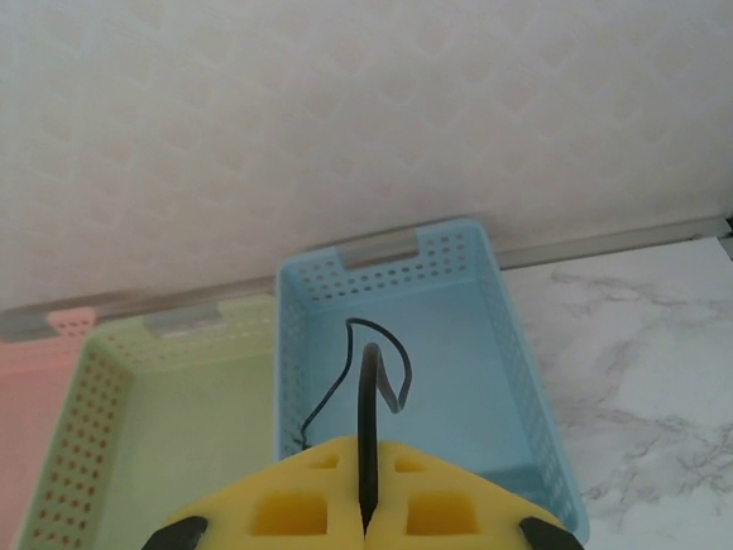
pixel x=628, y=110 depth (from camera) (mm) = 434
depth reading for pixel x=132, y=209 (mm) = 498
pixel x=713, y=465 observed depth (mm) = 390
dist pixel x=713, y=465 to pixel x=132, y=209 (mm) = 563
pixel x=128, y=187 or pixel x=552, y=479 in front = pixel x=552, y=479
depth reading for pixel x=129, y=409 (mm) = 532
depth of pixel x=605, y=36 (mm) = 379
